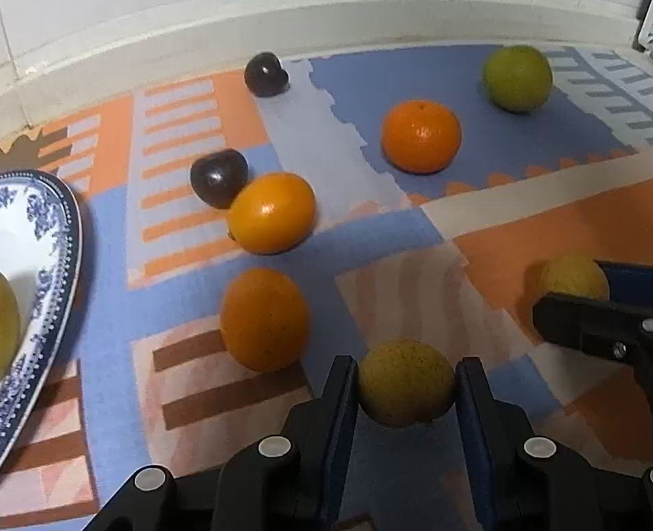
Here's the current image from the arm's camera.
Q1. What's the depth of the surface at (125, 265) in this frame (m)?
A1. 0.176m

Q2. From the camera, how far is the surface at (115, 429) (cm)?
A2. 12.8cm

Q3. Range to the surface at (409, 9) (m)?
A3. 0.317m

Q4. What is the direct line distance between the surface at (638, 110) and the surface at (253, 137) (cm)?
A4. 32.0cm

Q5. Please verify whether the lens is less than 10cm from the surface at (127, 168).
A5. no

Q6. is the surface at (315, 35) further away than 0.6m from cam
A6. no

